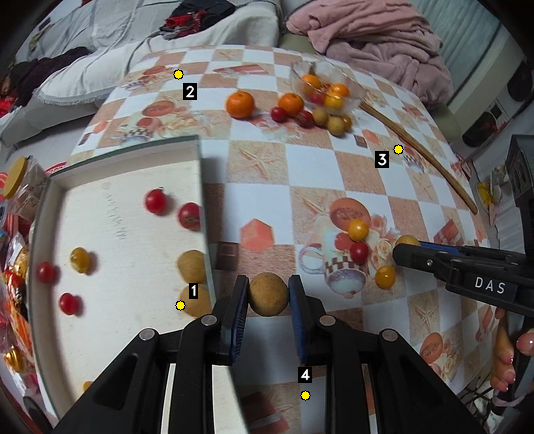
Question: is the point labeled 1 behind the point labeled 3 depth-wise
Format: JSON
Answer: {"value": false}

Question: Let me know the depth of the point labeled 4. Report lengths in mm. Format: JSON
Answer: {"value_mm": 137}

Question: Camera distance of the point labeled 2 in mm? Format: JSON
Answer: {"value_mm": 281}

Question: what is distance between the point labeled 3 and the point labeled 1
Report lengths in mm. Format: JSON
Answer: {"value_mm": 374}

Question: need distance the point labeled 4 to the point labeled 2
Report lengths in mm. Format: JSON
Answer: {"value_mm": 506}

